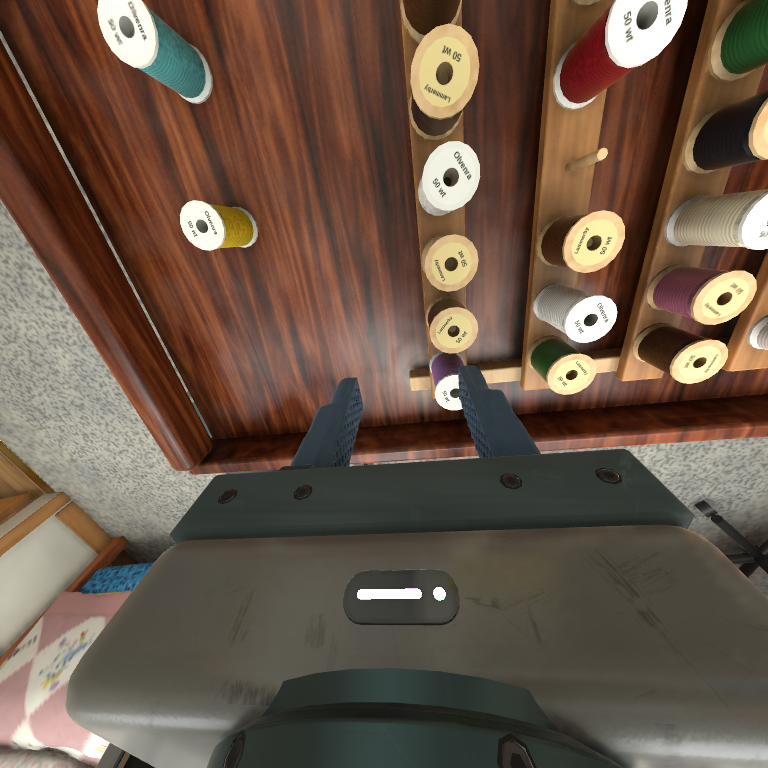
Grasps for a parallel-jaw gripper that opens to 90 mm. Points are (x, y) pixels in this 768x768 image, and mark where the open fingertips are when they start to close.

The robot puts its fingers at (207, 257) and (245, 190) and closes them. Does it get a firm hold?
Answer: Yes

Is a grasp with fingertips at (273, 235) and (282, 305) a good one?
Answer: No

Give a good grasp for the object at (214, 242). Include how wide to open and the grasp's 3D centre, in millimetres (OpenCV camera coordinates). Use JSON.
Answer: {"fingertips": [[219, 185], [234, 264]], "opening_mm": 52, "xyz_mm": [-117, -117, 214]}

